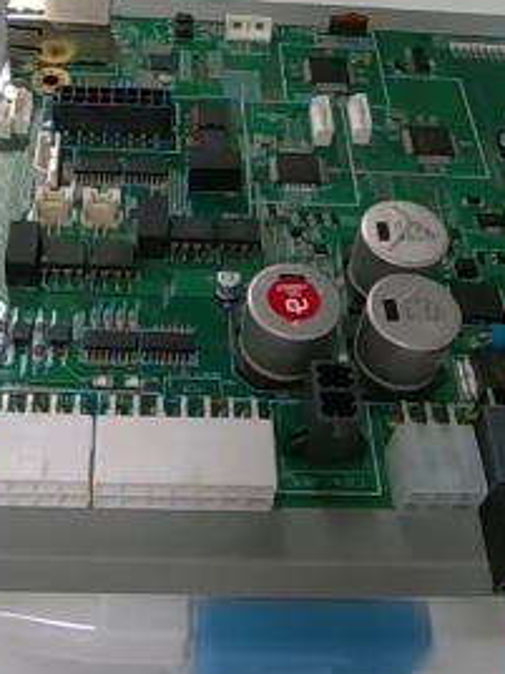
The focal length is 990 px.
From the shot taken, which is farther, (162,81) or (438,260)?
(162,81)

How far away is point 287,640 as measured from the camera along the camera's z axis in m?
0.215

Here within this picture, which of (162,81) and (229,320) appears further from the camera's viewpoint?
(162,81)

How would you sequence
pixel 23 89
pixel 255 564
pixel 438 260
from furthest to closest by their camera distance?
pixel 23 89, pixel 438 260, pixel 255 564

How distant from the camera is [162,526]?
0.174 m

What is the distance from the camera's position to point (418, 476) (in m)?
0.175

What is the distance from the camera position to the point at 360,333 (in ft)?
0.624

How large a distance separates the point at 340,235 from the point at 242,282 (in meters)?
0.028

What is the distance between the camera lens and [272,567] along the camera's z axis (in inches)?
6.82

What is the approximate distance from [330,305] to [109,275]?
4.8 cm

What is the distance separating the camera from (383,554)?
0.577ft

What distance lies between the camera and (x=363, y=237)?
0.197 metres

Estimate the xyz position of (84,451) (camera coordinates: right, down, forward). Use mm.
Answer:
(-29, 19, 168)

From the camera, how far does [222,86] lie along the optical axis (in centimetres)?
24.4

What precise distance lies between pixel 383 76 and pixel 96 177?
8.2cm

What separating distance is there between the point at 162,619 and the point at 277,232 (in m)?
0.087

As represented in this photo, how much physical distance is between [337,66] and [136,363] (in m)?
0.104

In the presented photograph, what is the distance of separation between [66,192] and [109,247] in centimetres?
1.7

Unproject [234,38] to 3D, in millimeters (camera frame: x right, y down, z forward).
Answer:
(-5, -79, 255)

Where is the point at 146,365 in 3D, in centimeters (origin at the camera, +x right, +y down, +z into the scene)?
(-2.1, 0.5, 19.3)

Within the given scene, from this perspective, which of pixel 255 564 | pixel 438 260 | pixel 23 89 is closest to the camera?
pixel 255 564

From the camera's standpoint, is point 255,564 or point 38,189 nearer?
point 255,564

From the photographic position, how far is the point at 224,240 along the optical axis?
20.9cm
